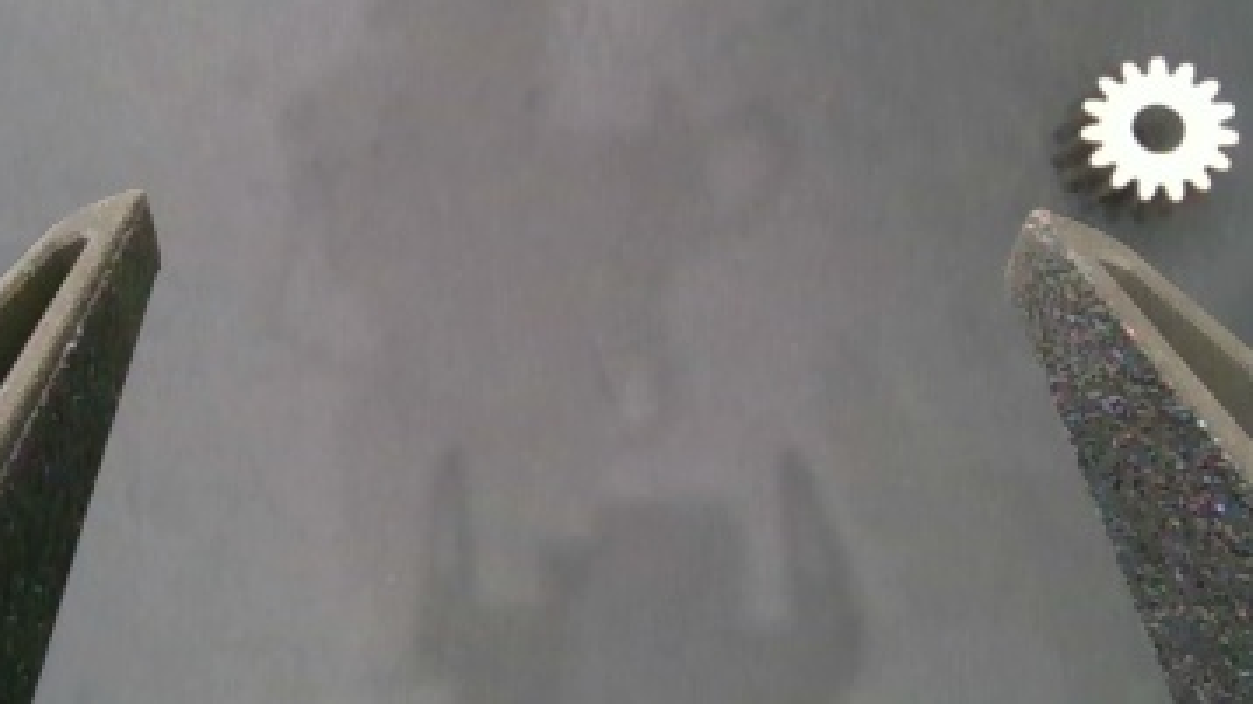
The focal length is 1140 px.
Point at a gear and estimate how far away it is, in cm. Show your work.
Position in the image: (1156, 96)
Edge pixels: (1120, 76), (1201, 190)
Apparent span = √((1201 - 1120)² + (190 - 76)²) = 140 px
Real span ≈ 3.9 cm
Distance = focal length · real span / apparent span = 1140 · 3.9 / 140 = 31.8 cm
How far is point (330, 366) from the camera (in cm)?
37.0
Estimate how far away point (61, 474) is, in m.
0.097
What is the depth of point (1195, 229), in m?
0.344
